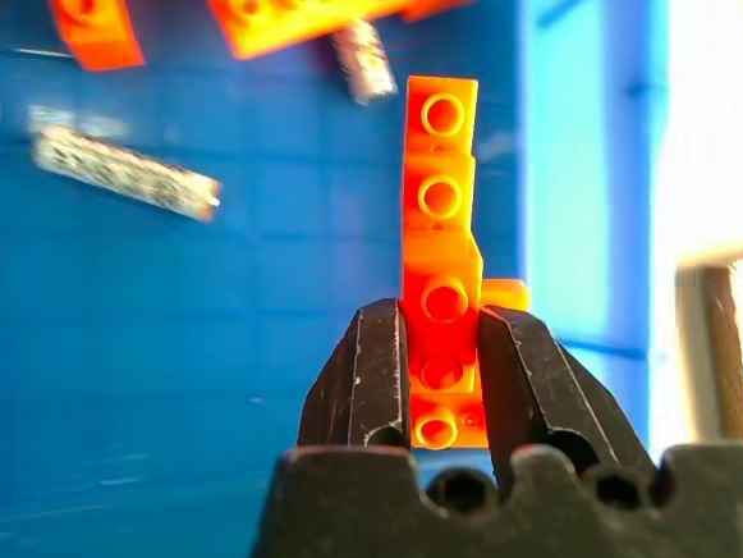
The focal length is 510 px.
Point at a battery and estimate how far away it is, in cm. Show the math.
Pixel: (97, 163)
Edge pixels: (119, 194), (133, 153)
Size in pixels = sqrt((133 - 119)^2 + (194 - 153)^2) = 43 px
True size: about 1.3 cm
Distance = focal length * true size / size in pixels = 510 * 1.3 / 43 = 15.4 cm
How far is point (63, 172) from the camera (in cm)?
15.1
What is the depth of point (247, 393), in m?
0.173
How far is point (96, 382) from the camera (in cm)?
15.9
